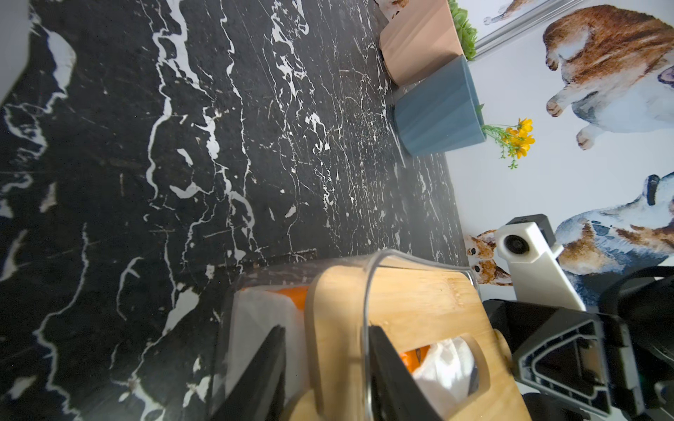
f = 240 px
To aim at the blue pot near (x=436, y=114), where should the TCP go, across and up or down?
Right: 6.6 inches, up: 1.6 inches.

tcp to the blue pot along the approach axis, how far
12.9 inches.

